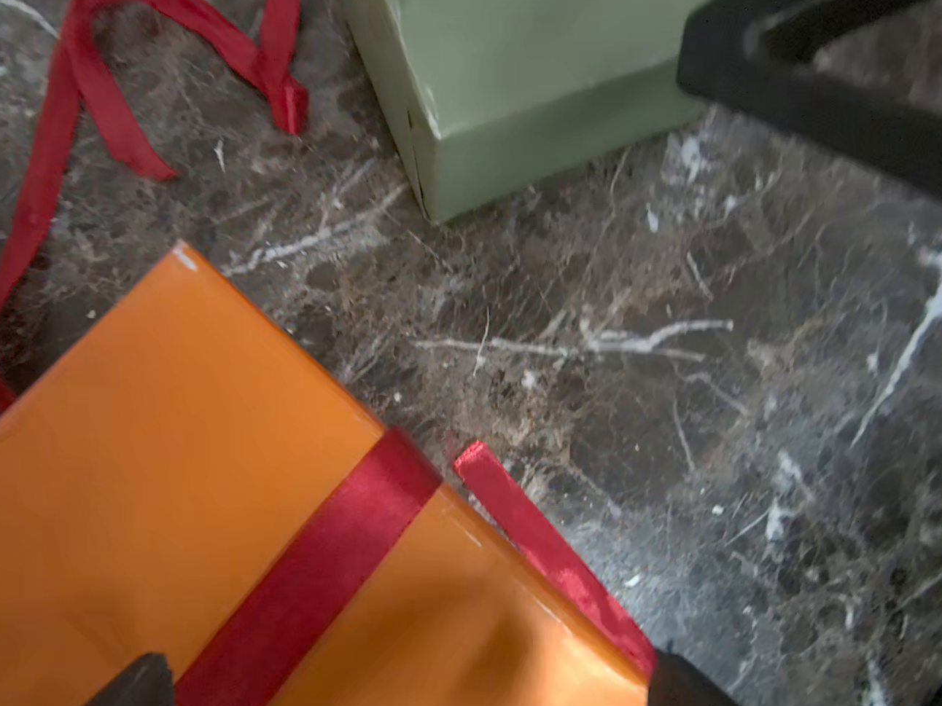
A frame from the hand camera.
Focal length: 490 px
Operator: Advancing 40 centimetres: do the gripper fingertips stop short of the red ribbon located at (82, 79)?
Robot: no
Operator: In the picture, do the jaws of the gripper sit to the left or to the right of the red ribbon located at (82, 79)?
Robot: right
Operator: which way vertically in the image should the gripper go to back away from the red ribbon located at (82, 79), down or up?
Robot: down
